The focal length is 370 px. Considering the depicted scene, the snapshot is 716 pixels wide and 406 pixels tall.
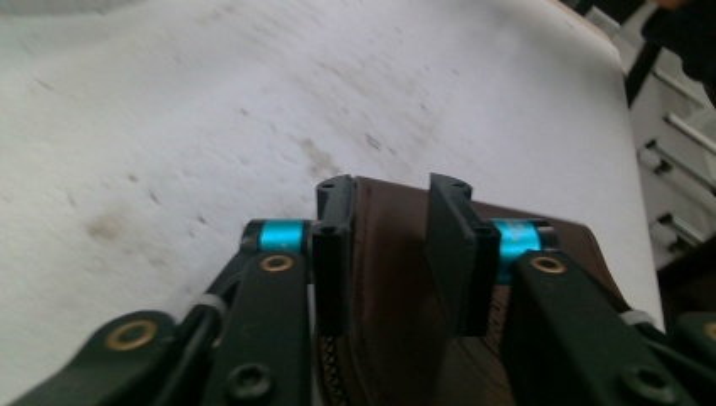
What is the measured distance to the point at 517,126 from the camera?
8.92 inches

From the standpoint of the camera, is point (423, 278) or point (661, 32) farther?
point (661, 32)

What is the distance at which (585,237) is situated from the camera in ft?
0.57

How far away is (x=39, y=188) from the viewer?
0.10 m

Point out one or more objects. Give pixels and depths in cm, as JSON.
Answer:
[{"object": "pouch", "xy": [392, 286], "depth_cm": 10.8}]

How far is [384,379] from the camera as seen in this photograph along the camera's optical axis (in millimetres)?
91

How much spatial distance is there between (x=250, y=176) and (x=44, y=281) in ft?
0.21

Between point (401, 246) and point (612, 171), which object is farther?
point (612, 171)

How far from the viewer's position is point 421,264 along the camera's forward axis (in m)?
0.12

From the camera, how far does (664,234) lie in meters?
1.54

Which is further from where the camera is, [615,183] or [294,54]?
[615,183]

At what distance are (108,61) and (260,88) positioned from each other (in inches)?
2.23

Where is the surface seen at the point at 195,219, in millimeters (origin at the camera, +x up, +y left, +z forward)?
(-5, 52, 116)

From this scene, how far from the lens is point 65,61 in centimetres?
13.0

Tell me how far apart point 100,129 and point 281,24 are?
0.358 ft

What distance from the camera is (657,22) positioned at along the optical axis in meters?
0.30

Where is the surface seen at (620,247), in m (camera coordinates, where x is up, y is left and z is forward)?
(-0.024, -0.141, 0.196)

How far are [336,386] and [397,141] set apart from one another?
117mm
